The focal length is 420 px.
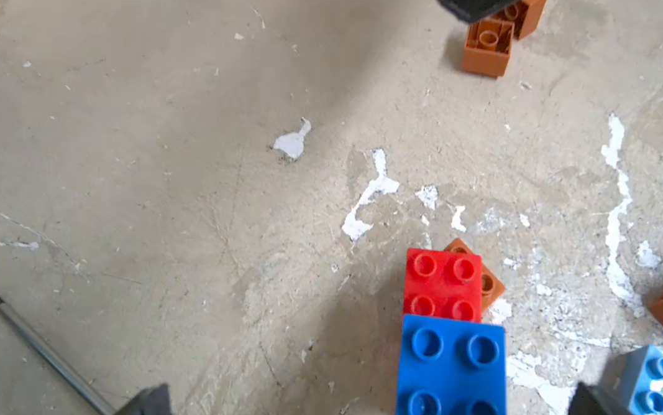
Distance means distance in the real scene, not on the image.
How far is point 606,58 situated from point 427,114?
14.4 cm

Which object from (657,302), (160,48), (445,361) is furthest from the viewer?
(160,48)

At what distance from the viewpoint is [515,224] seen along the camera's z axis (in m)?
0.241

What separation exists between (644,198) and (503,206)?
0.284ft

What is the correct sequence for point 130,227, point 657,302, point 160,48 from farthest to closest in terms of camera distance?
point 160,48 > point 130,227 > point 657,302

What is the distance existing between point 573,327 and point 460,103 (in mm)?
150

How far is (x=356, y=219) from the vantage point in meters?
0.255

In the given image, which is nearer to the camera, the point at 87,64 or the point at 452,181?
the point at 452,181

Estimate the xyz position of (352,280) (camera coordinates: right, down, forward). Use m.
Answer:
(0.013, 0.038, 0.240)

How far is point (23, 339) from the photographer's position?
0.251 metres

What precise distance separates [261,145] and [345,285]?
0.356ft

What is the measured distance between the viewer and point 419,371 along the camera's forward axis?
0.406 ft

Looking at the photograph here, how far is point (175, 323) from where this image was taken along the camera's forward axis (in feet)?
0.797

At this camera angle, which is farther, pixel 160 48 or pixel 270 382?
pixel 160 48

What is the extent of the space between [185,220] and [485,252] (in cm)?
18.2

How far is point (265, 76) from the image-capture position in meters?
0.314

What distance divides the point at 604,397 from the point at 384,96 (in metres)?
0.238

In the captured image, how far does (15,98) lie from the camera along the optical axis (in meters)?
0.333

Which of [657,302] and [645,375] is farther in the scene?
[657,302]

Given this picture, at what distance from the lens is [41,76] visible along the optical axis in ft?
1.115

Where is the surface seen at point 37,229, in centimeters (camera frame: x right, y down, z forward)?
(-17.9, 1.1, 28.0)

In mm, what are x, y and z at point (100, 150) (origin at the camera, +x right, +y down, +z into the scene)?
(-155, -38, 301)

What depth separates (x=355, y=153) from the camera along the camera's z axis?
0.904 ft
